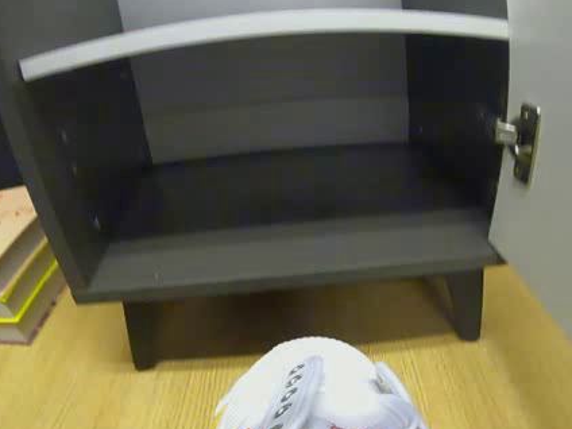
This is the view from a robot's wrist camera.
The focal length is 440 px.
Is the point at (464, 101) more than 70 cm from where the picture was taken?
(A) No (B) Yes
A
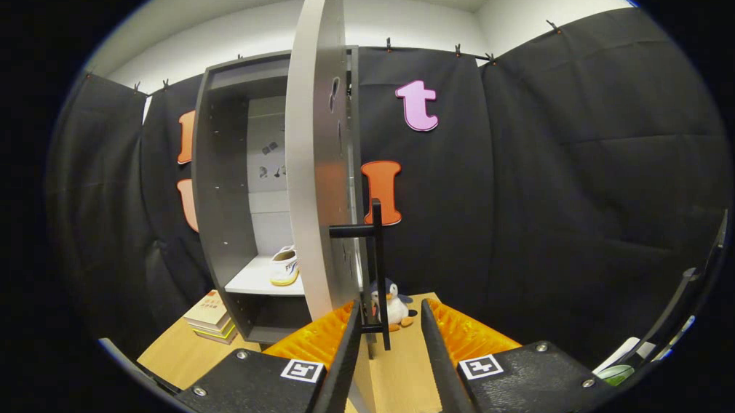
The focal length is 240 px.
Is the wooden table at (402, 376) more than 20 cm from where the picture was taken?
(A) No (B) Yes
B
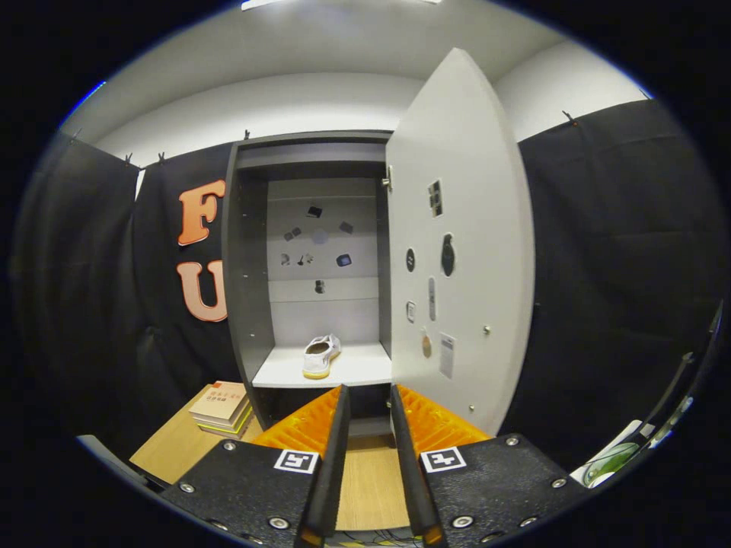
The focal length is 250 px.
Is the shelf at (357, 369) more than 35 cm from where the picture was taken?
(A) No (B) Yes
B
